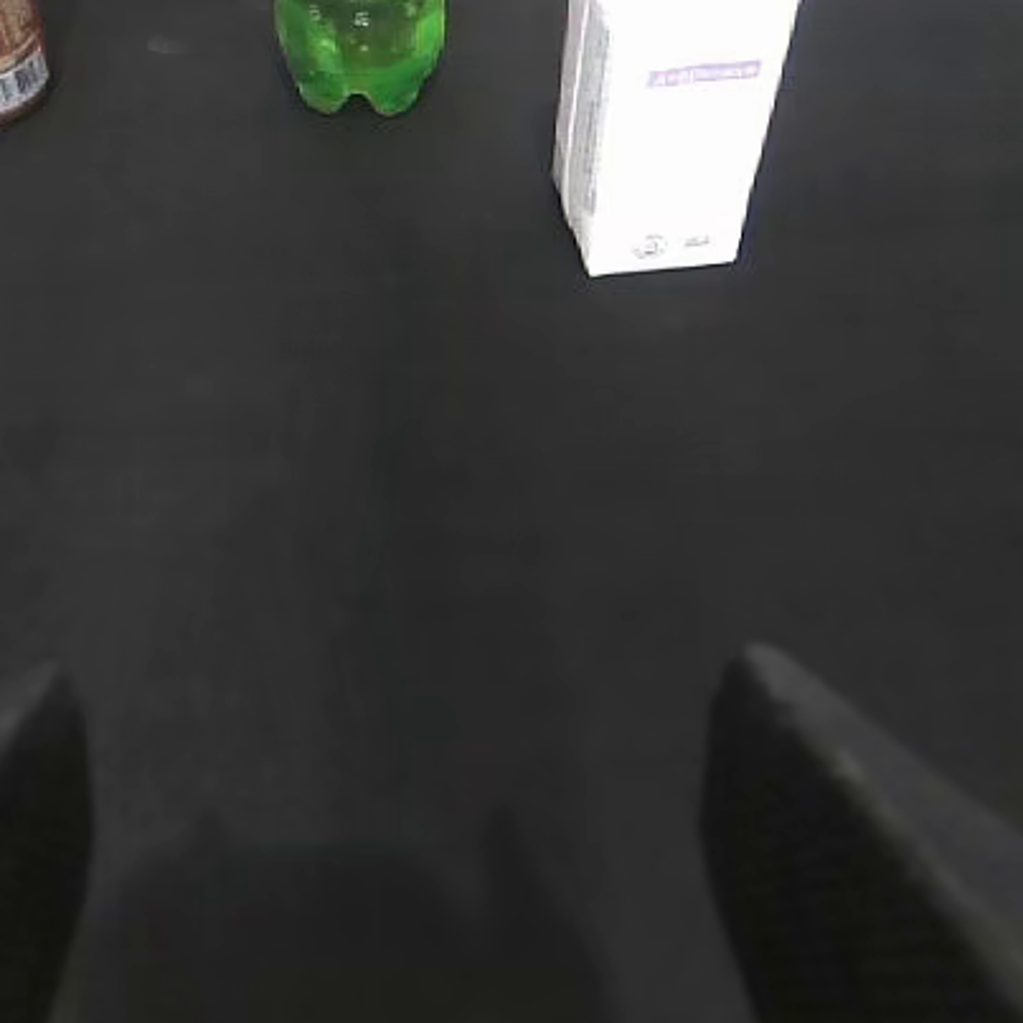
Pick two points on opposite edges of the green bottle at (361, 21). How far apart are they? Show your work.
True size ≈ 5.7 cm
Opposite edges: (277, 21), (445, 21)
Size in pixels = 445 - 277 = 168 px
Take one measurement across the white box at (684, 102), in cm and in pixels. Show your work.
True size ≈ 6.0 cm
Opposite edges: (563, 91), (770, 111)
Size in pixels = sqrt((770 - 563)^2 + (111 - 91)^2) = 208 px
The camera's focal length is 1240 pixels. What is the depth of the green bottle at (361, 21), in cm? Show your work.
Depth = focal length * true size / size in pixels = 1240 * 5.7 / 168 = 42.1 cm
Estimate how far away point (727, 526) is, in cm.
32.6
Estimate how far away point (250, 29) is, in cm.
46.2
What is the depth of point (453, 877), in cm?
27.4
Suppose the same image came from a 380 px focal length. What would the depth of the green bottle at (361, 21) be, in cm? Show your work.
Depth = focal length * true size / size in pixels = 380 * 5.7 / 168 = 12.9 cm
